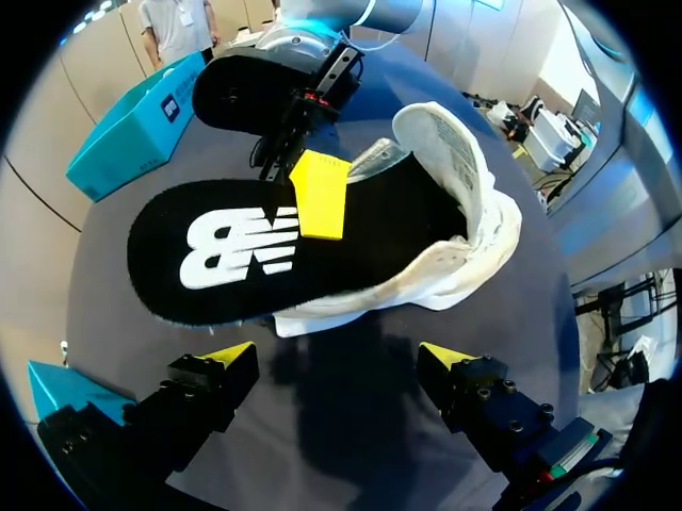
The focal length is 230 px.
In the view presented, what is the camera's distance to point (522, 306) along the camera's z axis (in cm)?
20.2

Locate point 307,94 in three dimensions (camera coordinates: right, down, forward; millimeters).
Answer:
(-20, -104, 112)

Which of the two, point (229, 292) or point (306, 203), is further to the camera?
point (306, 203)

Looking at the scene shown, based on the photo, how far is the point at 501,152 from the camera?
0.297 m

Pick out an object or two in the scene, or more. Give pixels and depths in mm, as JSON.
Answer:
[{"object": "insole", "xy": [213, 256], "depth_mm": 68}]

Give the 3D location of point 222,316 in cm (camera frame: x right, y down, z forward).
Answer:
(-3.8, 1.9, 6.5)

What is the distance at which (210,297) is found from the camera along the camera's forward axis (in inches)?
2.53

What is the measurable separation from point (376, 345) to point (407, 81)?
548 millimetres

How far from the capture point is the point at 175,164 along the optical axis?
0.981 feet

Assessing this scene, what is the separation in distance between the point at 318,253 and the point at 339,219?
19mm

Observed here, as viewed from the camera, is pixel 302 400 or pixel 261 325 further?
pixel 261 325

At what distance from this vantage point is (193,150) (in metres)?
0.308

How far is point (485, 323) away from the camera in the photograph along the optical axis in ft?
0.652

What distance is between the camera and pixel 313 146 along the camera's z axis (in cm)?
9.7

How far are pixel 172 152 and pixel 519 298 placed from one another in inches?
24.01

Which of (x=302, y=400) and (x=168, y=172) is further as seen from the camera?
(x=168, y=172)

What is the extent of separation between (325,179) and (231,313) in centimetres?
6.8

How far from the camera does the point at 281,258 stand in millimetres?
85
